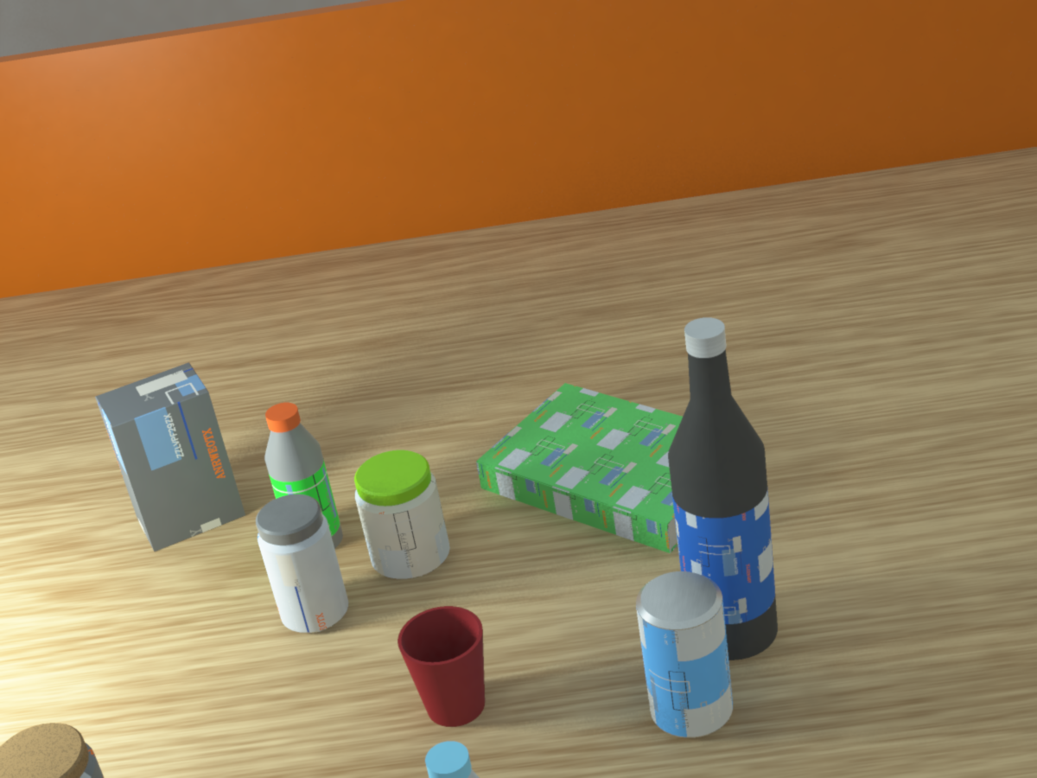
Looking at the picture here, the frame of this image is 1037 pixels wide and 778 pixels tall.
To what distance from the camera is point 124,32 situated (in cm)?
357.7

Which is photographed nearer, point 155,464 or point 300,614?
point 300,614

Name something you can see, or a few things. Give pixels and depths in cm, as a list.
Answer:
- bottle [299,463]: 146.4 cm
- cup [450,679]: 126.6 cm

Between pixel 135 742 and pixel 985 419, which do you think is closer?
pixel 135 742

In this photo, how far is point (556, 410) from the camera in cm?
161.0

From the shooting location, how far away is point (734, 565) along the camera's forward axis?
49.89 inches

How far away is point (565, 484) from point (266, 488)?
32.6 cm

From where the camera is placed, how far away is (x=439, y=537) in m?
1.463

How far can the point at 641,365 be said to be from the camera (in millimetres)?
1719

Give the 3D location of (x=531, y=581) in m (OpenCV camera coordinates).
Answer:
(0.011, 0.174, 1.444)

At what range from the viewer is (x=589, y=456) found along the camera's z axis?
1.534m

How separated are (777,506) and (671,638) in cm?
32.3

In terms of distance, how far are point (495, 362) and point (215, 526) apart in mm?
371

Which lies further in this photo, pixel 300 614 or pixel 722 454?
pixel 300 614

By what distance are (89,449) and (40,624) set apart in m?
0.288

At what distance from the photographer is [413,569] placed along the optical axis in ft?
4.785

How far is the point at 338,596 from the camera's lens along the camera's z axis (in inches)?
55.90

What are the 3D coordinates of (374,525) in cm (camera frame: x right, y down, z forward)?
(-13.0, 12.3, 143.7)
